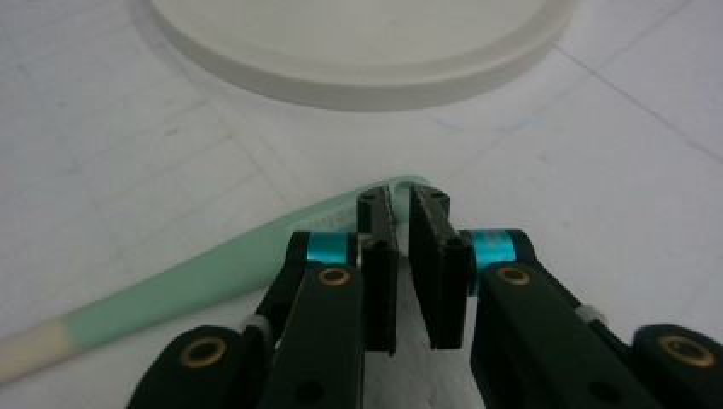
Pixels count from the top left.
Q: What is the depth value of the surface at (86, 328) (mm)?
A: 95 mm.
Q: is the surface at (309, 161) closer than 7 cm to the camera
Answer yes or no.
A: No.
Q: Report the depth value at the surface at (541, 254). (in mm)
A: 111 mm.
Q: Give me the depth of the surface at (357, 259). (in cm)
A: 7.6 cm.
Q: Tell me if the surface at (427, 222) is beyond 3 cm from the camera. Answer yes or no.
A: Yes.
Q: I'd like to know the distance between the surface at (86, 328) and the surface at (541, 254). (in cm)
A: 12.8 cm.
